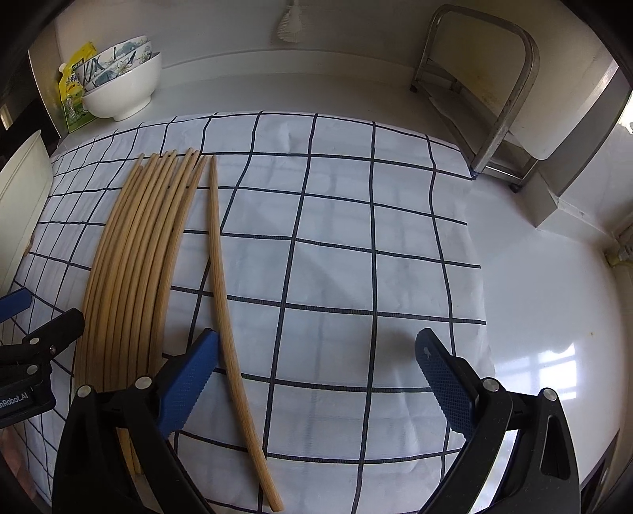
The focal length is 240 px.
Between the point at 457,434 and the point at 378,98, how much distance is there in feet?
1.145

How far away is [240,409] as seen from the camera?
0.098 m

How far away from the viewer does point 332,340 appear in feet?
0.385

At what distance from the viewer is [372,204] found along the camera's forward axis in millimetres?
160

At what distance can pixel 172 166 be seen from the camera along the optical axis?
0.161 m

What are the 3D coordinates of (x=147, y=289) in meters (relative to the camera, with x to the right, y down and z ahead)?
(-0.100, 0.011, 0.117)

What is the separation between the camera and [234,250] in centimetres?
13.6

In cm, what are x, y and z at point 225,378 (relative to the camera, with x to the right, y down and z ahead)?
(-4.6, 5.4, 10.6)

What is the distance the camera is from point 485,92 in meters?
0.144

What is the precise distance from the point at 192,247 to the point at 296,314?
0.077 meters

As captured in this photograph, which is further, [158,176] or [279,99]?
[279,99]

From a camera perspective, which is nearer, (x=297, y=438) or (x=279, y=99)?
(x=297, y=438)

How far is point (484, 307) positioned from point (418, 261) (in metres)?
0.057

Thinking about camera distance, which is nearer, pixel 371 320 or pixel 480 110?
pixel 371 320

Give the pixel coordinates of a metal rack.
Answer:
[487, 91]

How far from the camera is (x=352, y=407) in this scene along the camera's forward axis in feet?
0.340

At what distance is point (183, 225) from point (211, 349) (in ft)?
0.281

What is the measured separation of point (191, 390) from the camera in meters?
0.077
